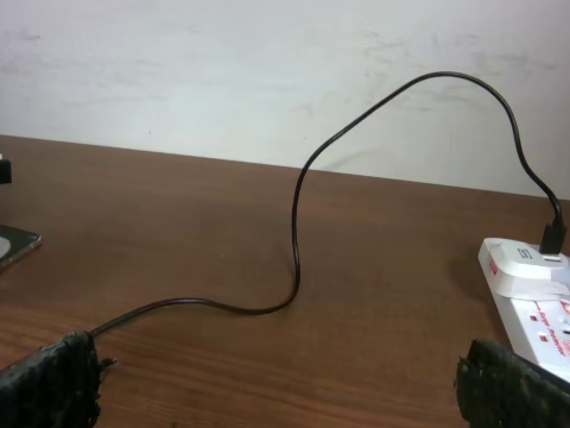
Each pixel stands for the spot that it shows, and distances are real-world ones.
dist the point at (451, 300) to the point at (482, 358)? Estimated: 12.2 in.
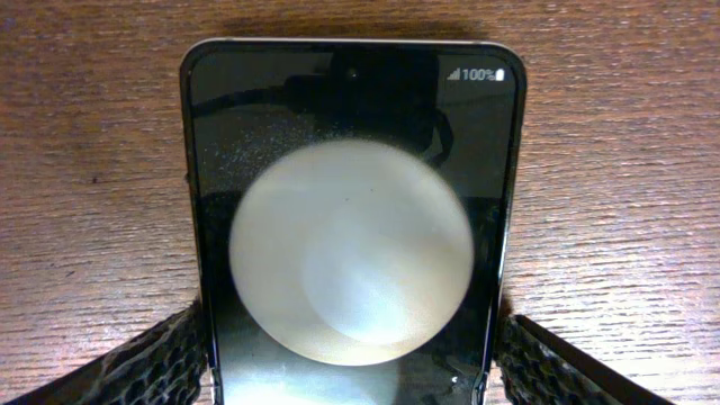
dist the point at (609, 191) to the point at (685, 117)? Estimated: 0.9 in.
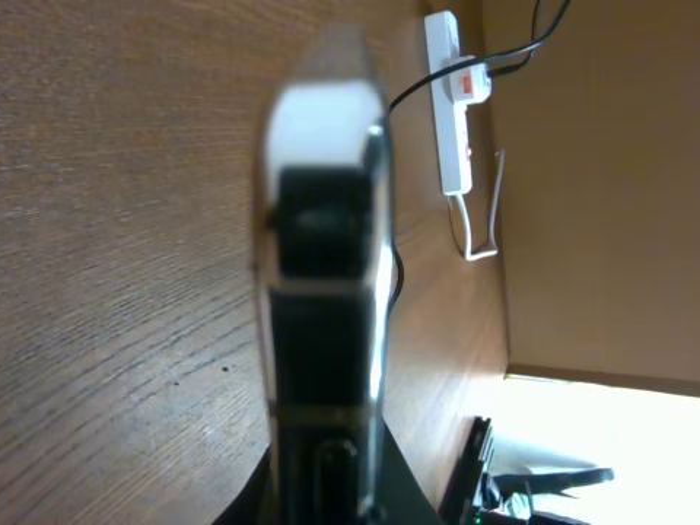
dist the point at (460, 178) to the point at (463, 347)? Estimated: 8.9 in.
